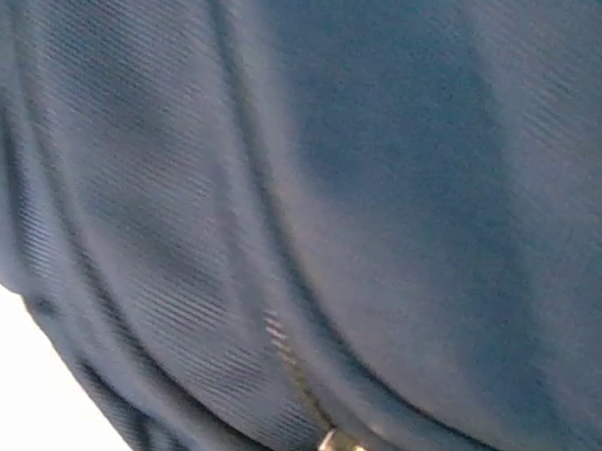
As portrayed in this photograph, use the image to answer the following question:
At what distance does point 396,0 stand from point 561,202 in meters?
0.03

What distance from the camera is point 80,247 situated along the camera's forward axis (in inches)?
3.86

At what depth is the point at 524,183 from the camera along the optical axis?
0.07m

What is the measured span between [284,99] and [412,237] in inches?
0.90

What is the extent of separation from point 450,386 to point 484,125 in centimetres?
3.2

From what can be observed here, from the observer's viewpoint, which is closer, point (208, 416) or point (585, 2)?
point (585, 2)

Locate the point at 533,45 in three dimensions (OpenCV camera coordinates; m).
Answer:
(0.027, -0.021, 0.073)

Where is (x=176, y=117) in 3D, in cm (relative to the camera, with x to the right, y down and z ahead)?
(-1.7, -1.5, 8.8)

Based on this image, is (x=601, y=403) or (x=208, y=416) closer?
(x=601, y=403)

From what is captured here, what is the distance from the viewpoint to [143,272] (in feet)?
0.30

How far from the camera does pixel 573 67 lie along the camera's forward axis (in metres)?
0.07

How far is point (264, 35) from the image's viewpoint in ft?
0.26

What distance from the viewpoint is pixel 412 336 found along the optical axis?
75 millimetres

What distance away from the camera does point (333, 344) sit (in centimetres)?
8.0

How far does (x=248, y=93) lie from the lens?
0.08 meters

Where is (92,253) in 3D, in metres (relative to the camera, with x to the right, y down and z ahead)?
(-0.032, 0.004, 0.096)

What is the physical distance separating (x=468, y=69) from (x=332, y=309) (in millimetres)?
34

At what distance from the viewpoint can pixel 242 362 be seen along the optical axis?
0.288 ft
